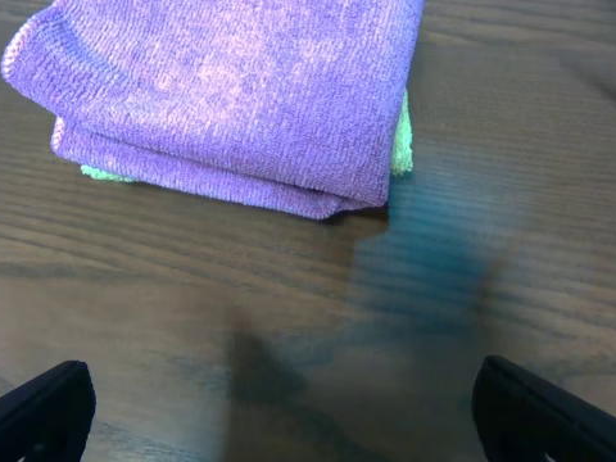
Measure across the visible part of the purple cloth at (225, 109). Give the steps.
Physical span ≈ 13.6 cm
Endpoints: (46, 109), (401, 109)
Apparent span = 401 - 46 = 355 px
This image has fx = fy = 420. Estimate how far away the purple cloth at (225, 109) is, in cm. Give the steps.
Depth = focal length · physical span / apparent span = 420 · 13.6 / 355 = 16.1 cm
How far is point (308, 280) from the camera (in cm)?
19.2
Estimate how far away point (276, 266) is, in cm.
19.7
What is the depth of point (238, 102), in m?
0.150
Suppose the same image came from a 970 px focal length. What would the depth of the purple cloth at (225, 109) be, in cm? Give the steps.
Depth = focal length · physical span / apparent span = 970 · 13.6 / 355 = 37.2 cm
